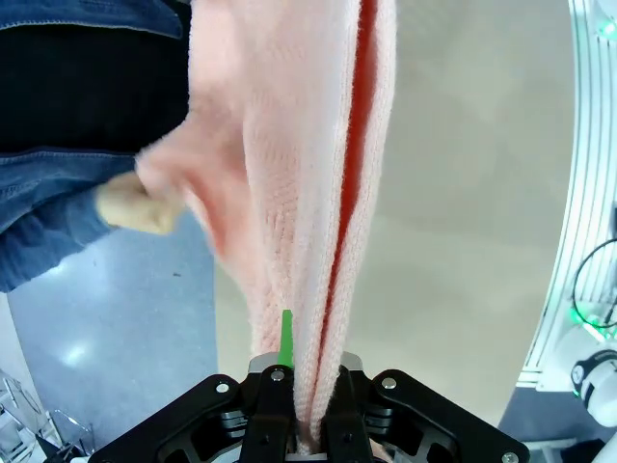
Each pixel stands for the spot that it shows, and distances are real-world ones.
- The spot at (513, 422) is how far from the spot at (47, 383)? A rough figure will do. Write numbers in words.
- three hundred sixty-six centimetres
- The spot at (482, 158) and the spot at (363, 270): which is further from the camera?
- the spot at (363, 270)
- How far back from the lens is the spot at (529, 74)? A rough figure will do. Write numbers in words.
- forty-three centimetres
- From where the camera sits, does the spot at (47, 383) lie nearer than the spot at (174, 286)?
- nope
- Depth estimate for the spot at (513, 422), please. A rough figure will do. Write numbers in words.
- one hundred fifty-six centimetres
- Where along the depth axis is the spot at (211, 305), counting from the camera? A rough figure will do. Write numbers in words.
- one hundred seventy centimetres
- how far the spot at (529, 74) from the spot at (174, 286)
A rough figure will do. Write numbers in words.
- one hundred seventy-five centimetres
